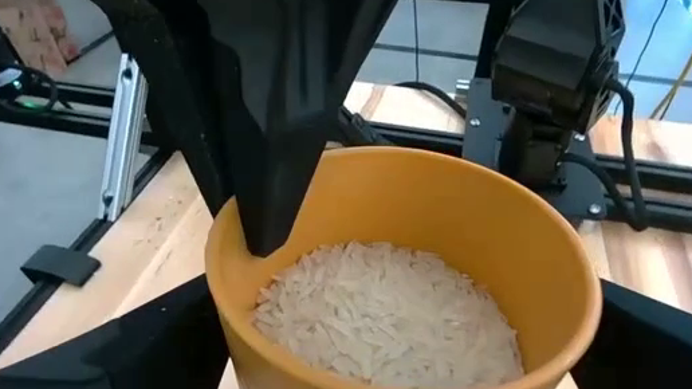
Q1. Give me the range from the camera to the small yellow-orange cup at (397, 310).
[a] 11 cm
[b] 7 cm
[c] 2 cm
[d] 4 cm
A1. a

